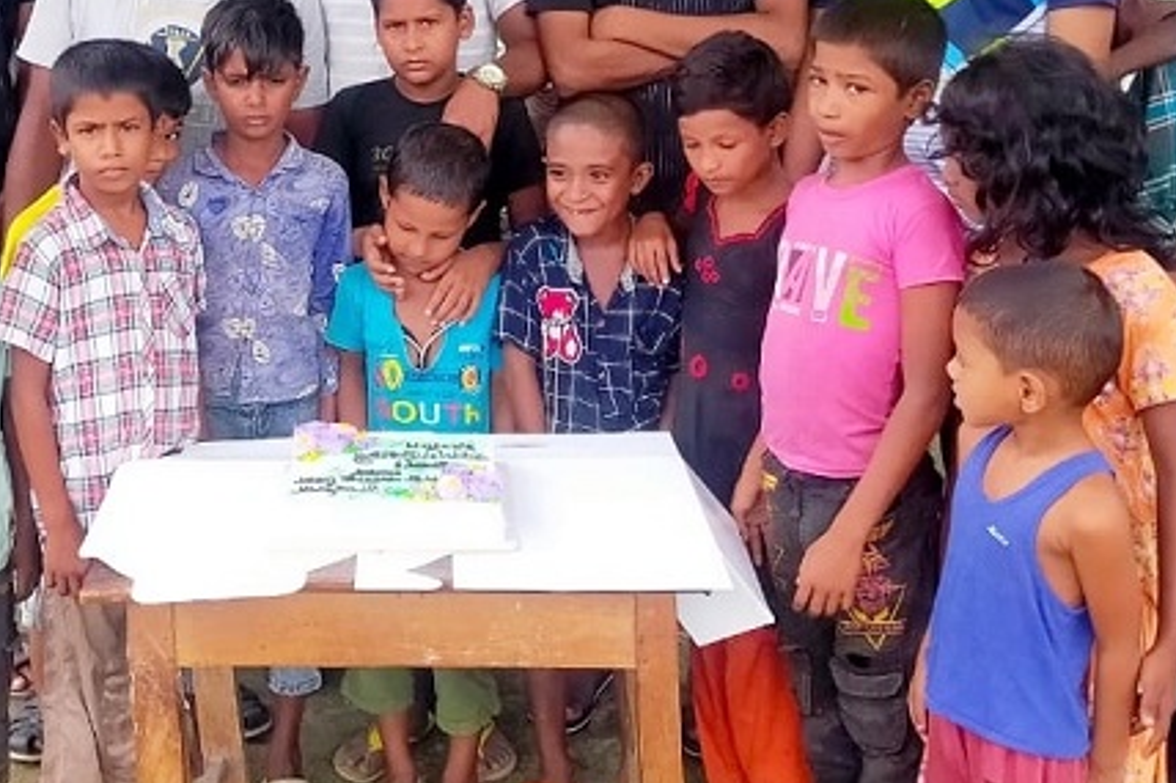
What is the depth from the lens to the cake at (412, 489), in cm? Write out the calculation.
Edge pixels: (286, 487), (508, 491)
True size across the view ~ 30.0 cm
Apparent size = sqrt((508 - 286)**2 + (491 - 487)**2) = 222 px
Focal length ~ 1580 px
Depth = focal length * true size / apparent size = 1580 * 30.0 / 222 = 213.5 cm
